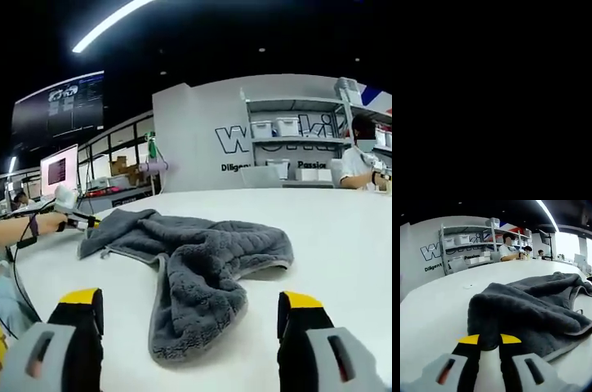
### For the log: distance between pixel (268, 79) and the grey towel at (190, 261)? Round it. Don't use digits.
three hundred twenty-three centimetres

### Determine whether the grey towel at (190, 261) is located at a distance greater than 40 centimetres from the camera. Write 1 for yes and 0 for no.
0

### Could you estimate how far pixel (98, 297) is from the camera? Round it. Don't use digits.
eight centimetres

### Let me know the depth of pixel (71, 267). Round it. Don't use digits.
twenty-seven centimetres

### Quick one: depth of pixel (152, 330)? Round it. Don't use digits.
thirteen centimetres

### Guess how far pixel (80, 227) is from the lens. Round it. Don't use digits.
forty-two centimetres

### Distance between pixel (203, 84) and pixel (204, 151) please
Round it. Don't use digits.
one hundred thirty-two centimetres

